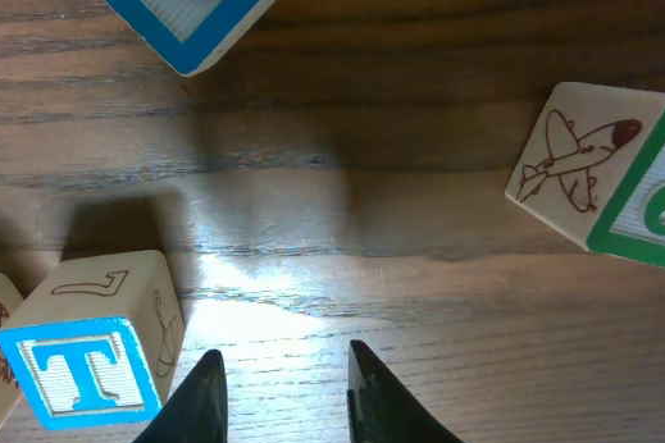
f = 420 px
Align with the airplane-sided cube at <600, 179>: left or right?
Right.

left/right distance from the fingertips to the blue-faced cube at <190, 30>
Left by 1.3 cm.

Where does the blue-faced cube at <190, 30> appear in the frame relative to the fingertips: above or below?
Above.

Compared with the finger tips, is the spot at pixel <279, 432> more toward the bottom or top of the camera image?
Bottom.

